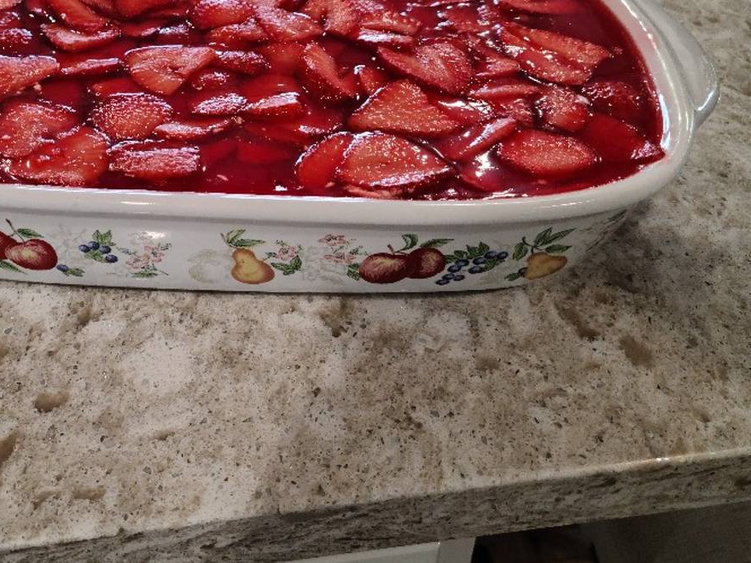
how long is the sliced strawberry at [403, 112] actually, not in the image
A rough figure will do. Maybe 0.04 meters.
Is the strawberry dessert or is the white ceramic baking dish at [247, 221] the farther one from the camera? It would be the strawberry dessert.
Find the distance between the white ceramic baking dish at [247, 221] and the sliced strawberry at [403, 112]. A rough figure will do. About 0.09 meters.
